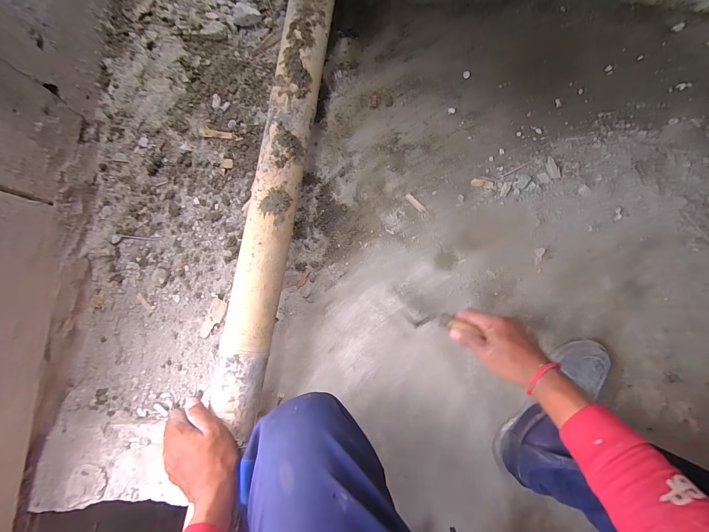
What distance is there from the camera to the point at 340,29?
58.4cm

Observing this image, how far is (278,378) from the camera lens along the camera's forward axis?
0.560 m

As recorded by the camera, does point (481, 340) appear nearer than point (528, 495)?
Yes

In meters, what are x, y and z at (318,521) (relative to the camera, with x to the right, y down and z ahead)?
(-0.037, 0.262, 0.315)

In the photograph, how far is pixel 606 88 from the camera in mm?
602

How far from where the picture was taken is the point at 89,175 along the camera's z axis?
0.513 metres

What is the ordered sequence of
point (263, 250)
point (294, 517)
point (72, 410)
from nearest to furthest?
point (294, 517) < point (263, 250) < point (72, 410)

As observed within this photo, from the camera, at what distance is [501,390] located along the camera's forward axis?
56.0 cm

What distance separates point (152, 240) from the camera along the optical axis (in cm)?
55.8

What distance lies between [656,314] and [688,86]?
465mm

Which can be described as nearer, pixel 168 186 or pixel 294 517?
pixel 294 517

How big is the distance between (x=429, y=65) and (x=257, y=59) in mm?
329

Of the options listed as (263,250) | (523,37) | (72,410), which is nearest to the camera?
(263,250)

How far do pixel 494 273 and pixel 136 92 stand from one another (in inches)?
28.25

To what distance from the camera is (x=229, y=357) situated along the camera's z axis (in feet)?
1.411

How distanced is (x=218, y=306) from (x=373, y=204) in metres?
0.341

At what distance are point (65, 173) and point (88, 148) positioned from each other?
0.066 meters

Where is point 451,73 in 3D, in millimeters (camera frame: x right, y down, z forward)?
(187, -372, 590)

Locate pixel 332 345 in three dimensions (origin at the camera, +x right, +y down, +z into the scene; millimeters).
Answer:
(-40, 146, 567)

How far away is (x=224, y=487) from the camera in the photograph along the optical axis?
38.2 centimetres

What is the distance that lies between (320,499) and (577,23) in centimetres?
90.5

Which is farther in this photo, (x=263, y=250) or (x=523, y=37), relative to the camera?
(x=523, y=37)

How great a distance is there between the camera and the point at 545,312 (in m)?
0.579
